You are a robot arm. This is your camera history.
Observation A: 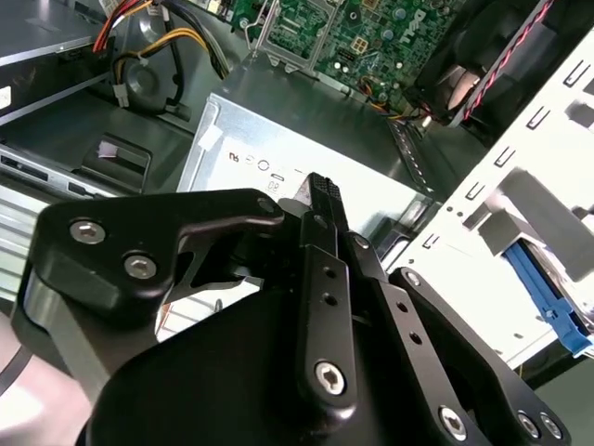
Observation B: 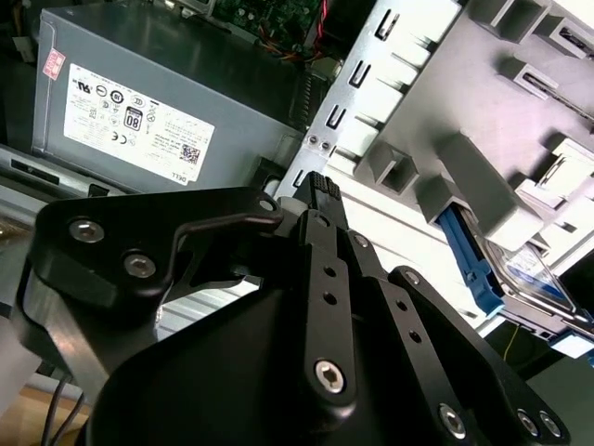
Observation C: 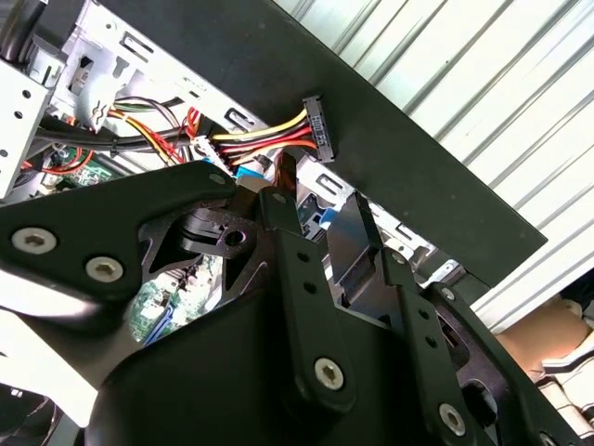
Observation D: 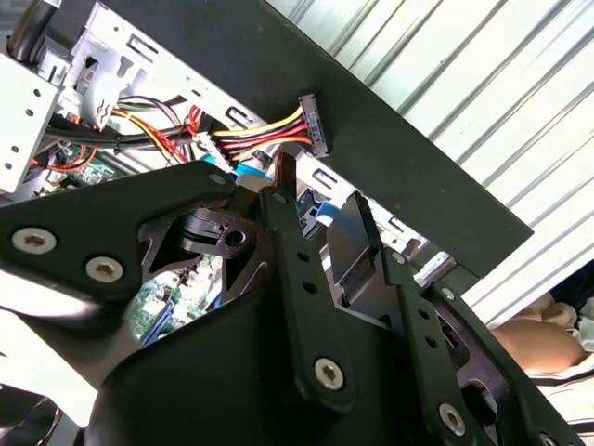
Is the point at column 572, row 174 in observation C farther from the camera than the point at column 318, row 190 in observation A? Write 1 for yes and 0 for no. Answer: 1
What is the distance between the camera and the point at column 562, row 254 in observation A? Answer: 28.2 centimetres.
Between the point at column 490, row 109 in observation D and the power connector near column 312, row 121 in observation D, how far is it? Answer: 26.3 centimetres.
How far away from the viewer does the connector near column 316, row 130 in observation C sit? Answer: 13.0 centimetres.
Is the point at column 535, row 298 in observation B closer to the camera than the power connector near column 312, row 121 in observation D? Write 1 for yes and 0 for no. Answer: 0
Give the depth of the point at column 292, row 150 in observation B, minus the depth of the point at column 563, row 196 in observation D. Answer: -17.2 centimetres.
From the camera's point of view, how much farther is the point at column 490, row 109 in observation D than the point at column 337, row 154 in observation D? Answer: 16.9 centimetres.
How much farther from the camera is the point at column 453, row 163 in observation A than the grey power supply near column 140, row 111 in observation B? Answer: 4.4 centimetres.
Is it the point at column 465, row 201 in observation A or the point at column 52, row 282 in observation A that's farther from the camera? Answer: The point at column 465, row 201 in observation A.
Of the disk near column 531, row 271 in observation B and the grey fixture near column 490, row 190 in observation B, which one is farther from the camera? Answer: The disk.
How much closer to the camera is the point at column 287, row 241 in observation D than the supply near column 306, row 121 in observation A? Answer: 12.6 centimetres.
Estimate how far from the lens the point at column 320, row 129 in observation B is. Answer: 17.9 centimetres.
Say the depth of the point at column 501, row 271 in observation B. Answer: 27.6 centimetres.
